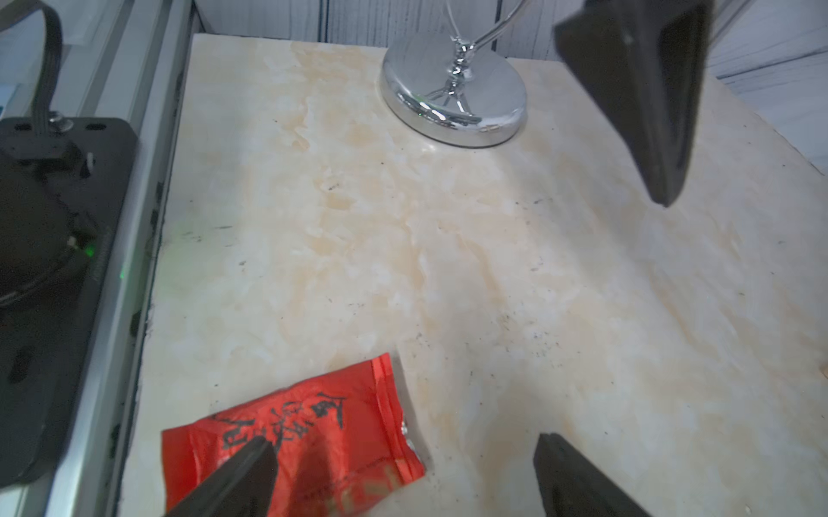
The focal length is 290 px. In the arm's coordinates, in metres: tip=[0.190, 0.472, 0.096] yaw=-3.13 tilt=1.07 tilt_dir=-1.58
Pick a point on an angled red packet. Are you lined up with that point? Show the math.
Angled red packet: pixel (317, 487)
Spot straight below the gripper: (404, 458)
Gap right in the image ≈ -0.041 m
Gap up in the image ≈ -0.012 m
Image right, in the arm's axes = (cos(yaw), sin(yaw)) = (cos(-3.13), sin(-3.13)) = (-1.000, -0.012)
Image up, in the arm's axes = (-sin(yaw), cos(yaw)) = (0.012, -1.000)
Move = gap right × image right + gap up × image up = -0.041 × (-1.000, -0.012) + (-0.012) × (0.012, -1.000) = (0.041, 0.012) m
Goal = tip + move = (0.190, 0.472) + (0.041, 0.012) = (0.231, 0.484) m
Distance to move = √(0.041² + 0.012²) = 0.043 m
Lined up (within 0.02 m)? 0.043 ≥ 0.02, so no
